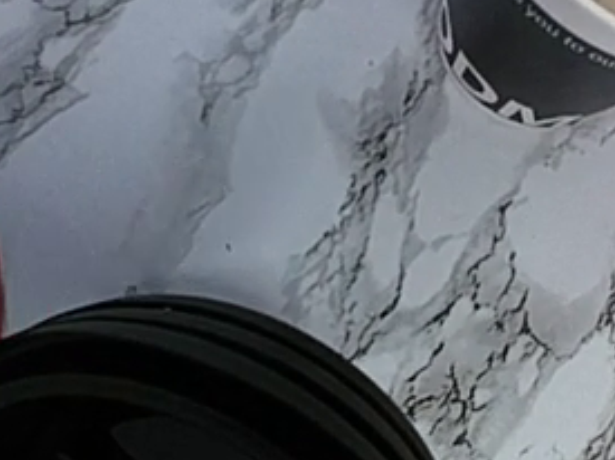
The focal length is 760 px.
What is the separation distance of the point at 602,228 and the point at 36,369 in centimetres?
20.1

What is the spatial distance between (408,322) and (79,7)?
15.1cm

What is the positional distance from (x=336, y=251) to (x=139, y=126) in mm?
75

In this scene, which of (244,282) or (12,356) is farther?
(244,282)

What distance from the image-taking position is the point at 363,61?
245mm

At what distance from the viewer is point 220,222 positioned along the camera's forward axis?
23.5 centimetres

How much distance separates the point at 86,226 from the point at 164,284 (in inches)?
1.23

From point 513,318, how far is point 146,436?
155mm

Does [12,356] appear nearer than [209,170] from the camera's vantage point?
Yes

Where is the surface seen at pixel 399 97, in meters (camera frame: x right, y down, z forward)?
(0.030, -0.044, 0.243)

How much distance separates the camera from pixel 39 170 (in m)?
0.23

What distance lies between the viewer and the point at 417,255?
23.7 centimetres

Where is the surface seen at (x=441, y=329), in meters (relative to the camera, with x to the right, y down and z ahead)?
(0.042, 0.031, 0.234)

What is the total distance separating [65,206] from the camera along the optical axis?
9.19 inches

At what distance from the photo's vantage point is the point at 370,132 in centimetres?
24.1

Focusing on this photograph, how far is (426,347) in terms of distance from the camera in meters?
0.23

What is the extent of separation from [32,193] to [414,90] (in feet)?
0.42

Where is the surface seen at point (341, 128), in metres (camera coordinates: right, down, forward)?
(0.011, -0.033, 0.241)

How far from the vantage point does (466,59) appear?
0.705 feet

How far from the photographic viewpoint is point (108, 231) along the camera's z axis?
0.23 meters

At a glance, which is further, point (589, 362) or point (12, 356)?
point (589, 362)
